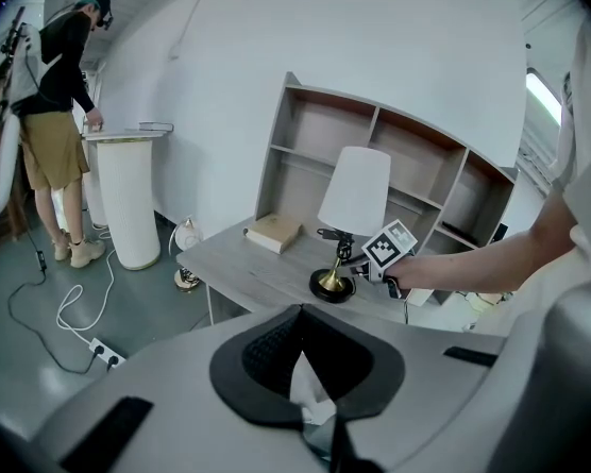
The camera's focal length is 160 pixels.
Weighing pixel 367,140 against pixel 427,265 for camera distance, the nearer is pixel 427,265.
Pixel 232,123 appears at a camera distance of six hundred sixty millimetres.
Pixel 417,273 lies at roughly two hundred seventy-seven millimetres from the camera.
